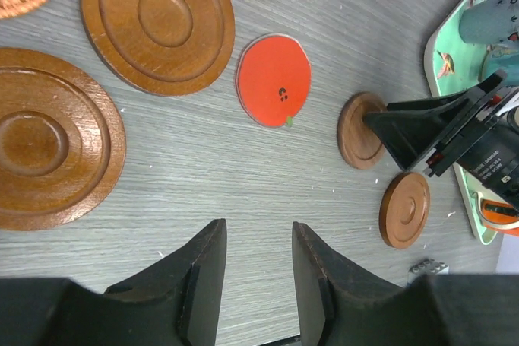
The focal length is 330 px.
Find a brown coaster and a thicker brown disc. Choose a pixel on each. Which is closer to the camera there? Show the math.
Brown coaster: at (34, 132), depth: about 20.0 cm
Thicker brown disc: at (361, 146), depth: about 38.4 cm
Comparison: 20.0 < 38.4
Closer: brown coaster
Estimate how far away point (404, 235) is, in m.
0.47
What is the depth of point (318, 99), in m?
0.34
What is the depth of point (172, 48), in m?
0.24
